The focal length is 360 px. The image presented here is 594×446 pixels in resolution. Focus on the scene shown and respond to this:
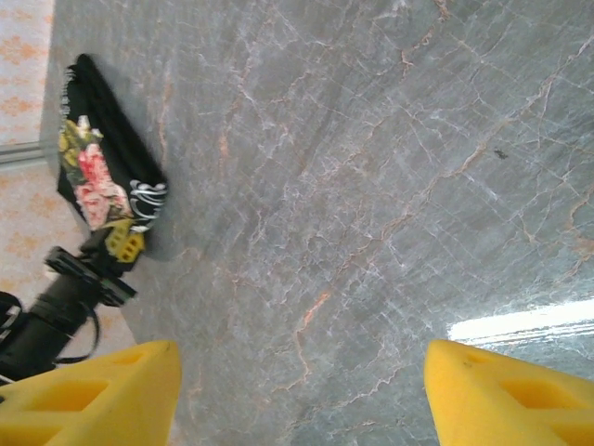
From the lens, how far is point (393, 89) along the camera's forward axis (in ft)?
0.722

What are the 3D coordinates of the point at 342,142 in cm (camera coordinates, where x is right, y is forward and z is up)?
(3.0, 25.6, 5.4)

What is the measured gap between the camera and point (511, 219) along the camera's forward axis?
19.8cm

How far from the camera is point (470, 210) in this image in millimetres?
212

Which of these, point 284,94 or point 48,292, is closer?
point 284,94

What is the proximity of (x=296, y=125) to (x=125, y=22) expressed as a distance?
26.4 centimetres

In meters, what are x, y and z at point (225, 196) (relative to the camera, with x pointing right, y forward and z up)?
(-0.077, 0.368, 0.024)

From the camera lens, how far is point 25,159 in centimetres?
76.3

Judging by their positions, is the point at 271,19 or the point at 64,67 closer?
the point at 271,19

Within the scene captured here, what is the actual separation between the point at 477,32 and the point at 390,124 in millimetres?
67

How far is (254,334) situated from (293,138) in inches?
9.28

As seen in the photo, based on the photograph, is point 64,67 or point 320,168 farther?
point 64,67

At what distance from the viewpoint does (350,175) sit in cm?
26.0

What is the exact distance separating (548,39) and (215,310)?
41.5 cm

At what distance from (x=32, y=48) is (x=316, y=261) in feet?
1.908

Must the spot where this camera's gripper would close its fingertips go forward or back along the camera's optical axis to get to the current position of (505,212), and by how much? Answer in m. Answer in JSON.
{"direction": "forward", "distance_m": 0.106}

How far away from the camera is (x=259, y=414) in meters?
0.465

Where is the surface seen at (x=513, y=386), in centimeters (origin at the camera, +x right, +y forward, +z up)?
(4.2, 7.0, -3.3)

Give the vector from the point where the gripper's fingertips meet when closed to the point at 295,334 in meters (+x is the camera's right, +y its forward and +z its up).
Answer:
(-0.006, 0.267, -0.078)

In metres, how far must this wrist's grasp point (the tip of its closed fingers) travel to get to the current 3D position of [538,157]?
0.162

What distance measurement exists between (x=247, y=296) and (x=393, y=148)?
242 millimetres

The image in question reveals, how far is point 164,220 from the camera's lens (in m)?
0.473

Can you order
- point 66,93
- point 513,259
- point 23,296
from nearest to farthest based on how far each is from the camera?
point 513,259, point 66,93, point 23,296

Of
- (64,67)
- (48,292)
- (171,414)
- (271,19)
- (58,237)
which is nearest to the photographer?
(171,414)

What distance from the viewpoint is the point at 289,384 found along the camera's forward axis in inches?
15.61

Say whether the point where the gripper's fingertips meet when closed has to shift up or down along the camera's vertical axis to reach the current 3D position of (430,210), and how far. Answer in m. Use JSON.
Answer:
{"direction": "up", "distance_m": 0.041}

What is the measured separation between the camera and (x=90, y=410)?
0.060 metres
